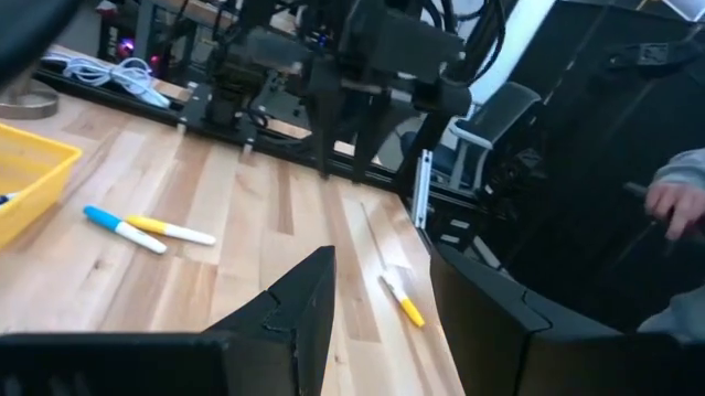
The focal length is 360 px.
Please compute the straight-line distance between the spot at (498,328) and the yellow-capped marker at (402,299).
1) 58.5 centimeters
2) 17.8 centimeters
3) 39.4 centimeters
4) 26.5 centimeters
3

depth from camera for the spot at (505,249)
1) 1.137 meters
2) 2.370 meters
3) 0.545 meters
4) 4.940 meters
2

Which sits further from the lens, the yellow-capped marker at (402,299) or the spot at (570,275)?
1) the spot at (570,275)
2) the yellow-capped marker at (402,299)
1

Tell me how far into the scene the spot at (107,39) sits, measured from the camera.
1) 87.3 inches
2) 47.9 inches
1

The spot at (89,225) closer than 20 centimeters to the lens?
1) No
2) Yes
1

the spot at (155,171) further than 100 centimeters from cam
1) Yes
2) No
2

